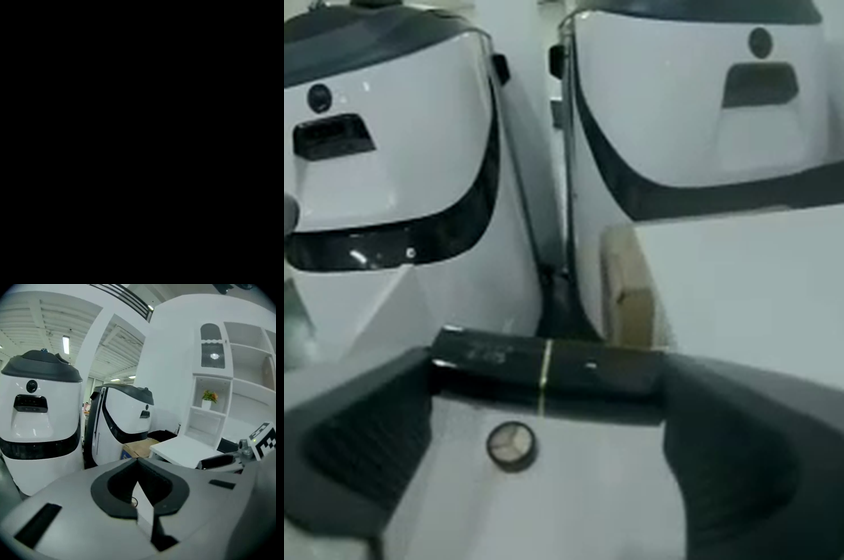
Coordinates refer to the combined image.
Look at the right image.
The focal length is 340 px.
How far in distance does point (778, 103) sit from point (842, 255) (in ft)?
1.503

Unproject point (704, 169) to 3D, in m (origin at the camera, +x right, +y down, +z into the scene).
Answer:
(0.248, -0.184, 0.554)

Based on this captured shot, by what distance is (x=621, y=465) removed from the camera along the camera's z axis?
0.325 m

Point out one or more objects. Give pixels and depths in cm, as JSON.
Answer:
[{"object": "black makeup tube", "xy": [553, 377], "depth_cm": 9.3}]

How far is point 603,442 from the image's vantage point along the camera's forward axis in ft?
1.137

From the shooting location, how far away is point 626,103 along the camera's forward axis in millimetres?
545

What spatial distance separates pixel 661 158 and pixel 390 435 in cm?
57.8

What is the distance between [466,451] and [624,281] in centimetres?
24.0

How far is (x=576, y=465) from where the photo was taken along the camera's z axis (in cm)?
33.1

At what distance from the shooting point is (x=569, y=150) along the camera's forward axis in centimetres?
85.9

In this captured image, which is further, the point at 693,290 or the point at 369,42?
the point at 369,42

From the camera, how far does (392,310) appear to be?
0.278 meters

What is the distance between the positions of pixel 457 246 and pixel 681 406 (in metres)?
0.617

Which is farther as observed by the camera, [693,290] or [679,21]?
[679,21]

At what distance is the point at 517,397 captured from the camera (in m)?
0.092

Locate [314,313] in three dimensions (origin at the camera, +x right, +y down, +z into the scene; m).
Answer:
(-0.582, 0.105, 0.722)

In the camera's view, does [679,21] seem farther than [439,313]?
No

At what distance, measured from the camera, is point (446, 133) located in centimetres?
56.0
